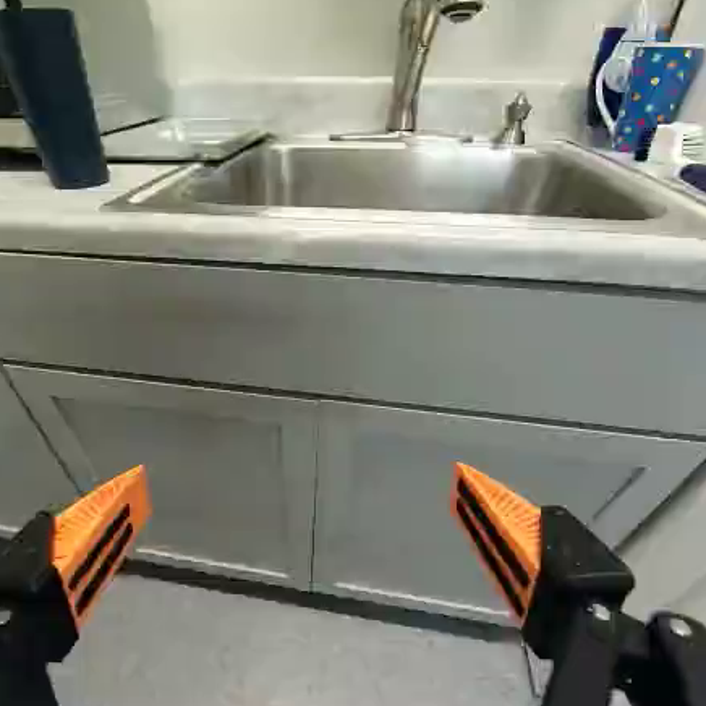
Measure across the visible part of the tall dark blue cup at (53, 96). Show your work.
Actual size: about 8.3 cm
Endpoints: (18, 105), (90, 88)
Size in pixels = sqrt((90 - 18)^2 + (105 - 88)^2) = 74 px
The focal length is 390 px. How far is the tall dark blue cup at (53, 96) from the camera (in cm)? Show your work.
Distance = focal length * actual size / size in pixels = 390 * 8.3 / 74 = 43.7 cm
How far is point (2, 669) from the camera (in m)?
0.092
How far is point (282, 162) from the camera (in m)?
0.743
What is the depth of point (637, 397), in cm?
45.5
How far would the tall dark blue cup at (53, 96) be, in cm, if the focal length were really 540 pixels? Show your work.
Distance = focal length * actual size / size in pixels = 540 * 8.3 / 74 = 60.6 cm
